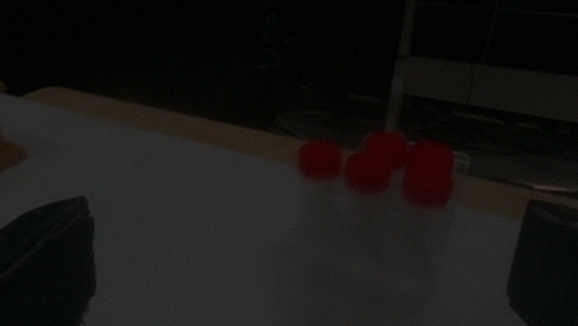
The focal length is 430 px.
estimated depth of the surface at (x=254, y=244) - 0.3 meters
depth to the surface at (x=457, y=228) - 0.4 meters
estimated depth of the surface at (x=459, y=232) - 0.4 meters
